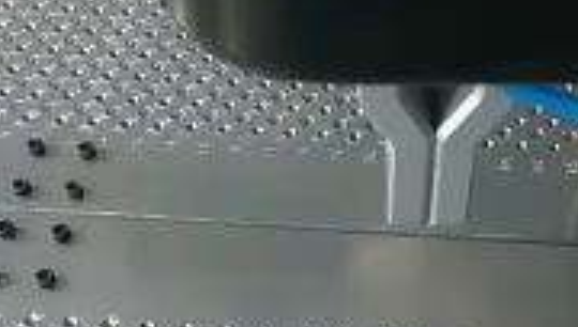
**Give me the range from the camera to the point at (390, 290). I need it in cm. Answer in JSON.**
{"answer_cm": 51.6}

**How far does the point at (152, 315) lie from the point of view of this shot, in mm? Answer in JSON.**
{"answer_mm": 511}

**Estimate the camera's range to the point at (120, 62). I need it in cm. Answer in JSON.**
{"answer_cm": 63.4}

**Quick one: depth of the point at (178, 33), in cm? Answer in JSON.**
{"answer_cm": 65.2}

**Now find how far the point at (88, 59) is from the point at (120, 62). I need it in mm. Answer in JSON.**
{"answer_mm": 21}

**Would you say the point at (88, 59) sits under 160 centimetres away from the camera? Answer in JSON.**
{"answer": true}

